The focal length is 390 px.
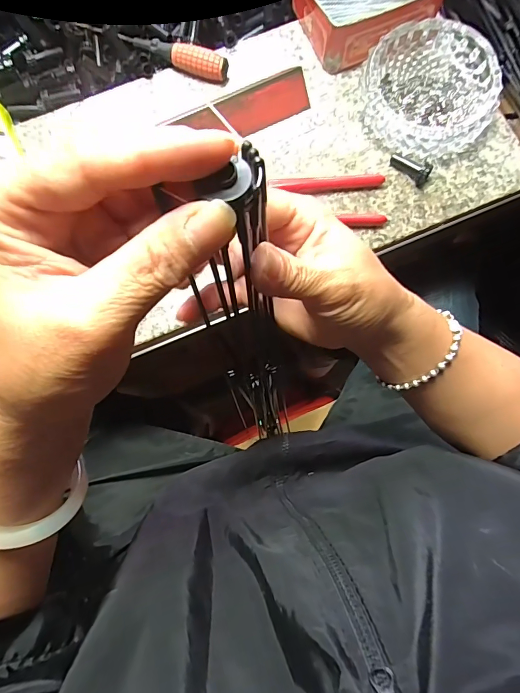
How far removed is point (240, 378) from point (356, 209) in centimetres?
55.9

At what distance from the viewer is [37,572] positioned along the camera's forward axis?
0.23 meters

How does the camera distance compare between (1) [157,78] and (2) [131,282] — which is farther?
(1) [157,78]

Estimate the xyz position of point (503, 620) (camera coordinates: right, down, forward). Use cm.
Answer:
(10.9, 12.3, 17.7)

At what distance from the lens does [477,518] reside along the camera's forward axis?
8.86 inches

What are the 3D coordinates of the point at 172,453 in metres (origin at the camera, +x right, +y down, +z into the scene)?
(-0.104, 0.128, 0.468)

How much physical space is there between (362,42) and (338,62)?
0.03 m

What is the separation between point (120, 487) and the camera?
0.47 m

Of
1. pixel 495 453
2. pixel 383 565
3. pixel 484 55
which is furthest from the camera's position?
pixel 484 55

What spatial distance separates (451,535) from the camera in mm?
223

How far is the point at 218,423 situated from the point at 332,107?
2.128 feet

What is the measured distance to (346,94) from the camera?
1.286ft

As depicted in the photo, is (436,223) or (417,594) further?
(436,223)

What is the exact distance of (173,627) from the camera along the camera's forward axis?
0.688 feet

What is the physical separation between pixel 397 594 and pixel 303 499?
15.5 centimetres

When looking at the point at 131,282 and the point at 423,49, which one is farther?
the point at 423,49

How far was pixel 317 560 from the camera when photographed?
0.23 m

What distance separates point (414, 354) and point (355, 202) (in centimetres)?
19.0

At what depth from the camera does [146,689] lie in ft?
0.59

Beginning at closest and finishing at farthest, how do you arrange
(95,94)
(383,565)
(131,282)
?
(131,282), (383,565), (95,94)

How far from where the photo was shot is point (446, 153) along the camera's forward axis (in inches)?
14.68

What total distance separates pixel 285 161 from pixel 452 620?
0.37 meters

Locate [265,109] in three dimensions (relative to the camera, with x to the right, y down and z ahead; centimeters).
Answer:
(0.5, -22.7, 37.7)
